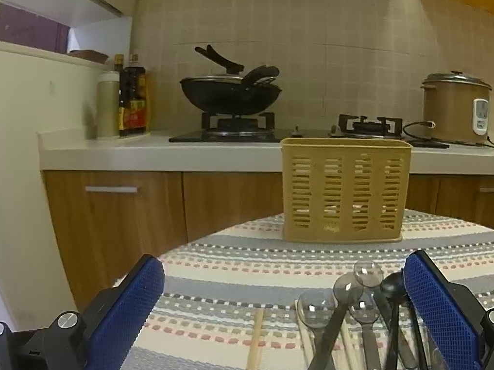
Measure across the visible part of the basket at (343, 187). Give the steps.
True size ≈ 18.0 cm
Edge pixels: (283, 190), (406, 191)
Apparent size = sqrt((406 - 283)^2 + (191 - 190)^2) = 123 px
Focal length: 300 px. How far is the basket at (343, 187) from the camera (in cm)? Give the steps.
Depth = focal length * true size / apparent size = 300 * 18.0 / 123 = 43.9 cm
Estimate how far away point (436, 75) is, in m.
0.941
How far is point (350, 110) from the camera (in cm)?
120.1
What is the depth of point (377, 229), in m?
0.424
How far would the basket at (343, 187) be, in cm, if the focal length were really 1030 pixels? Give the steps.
Depth = focal length * true size / apparent size = 1030 * 18.0 / 123 = 150.7 cm
